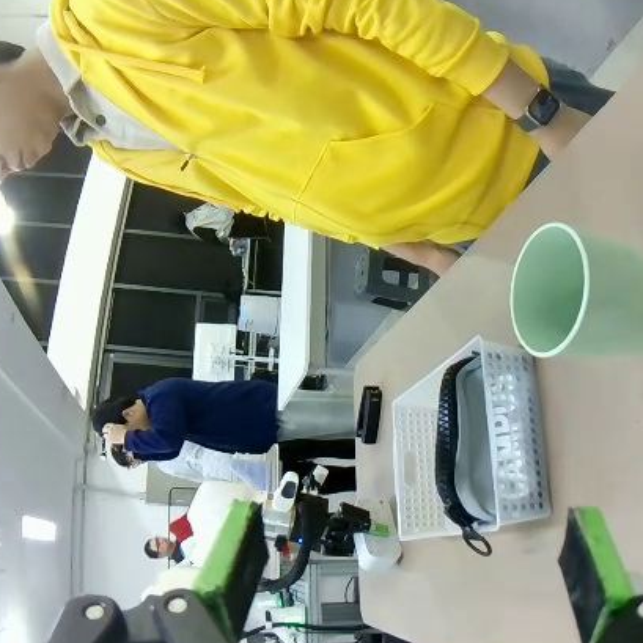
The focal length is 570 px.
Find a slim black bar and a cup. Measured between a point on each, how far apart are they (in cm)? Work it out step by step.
Slim black bar: at (368, 414), depth ~ 115.1 cm
Cup: at (615, 308), depth ~ 32.9 cm
Gap in the image plane ~ 23.5 cm
Depth gap = 115.1 - 32.9 = 82.2 cm
Distance = sqrt(gap in the image plane**2 + depth gap**2) = sqrt(23.5**2 + 82.2**2) = 85.5 cm
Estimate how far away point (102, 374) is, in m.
5.36
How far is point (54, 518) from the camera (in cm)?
406.0
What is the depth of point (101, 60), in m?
0.59
